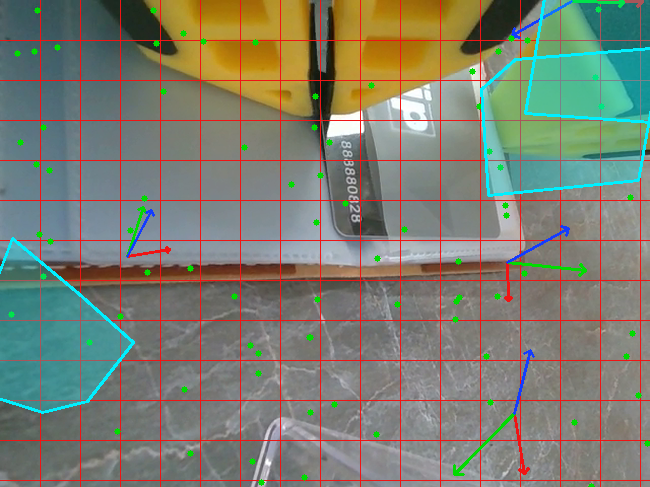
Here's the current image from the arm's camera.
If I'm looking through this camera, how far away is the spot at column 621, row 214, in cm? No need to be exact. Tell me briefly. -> About 25 cm from the camera.
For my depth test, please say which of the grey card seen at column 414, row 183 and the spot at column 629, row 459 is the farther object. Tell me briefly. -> Farther: the spot at column 629, row 459
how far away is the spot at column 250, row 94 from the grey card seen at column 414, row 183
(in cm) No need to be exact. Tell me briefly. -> approx 5 cm
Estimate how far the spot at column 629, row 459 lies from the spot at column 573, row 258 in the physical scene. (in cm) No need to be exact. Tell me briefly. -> Roughly 9 cm in a straight line.
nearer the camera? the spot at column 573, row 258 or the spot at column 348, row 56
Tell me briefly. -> Should be the spot at column 348, row 56.
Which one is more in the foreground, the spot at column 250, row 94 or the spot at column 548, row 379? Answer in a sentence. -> The spot at column 250, row 94 is closer to the camera.
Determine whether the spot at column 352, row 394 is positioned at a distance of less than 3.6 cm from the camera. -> No
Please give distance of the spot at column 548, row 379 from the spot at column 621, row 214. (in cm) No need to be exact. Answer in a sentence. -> That's roughly 17 cm.
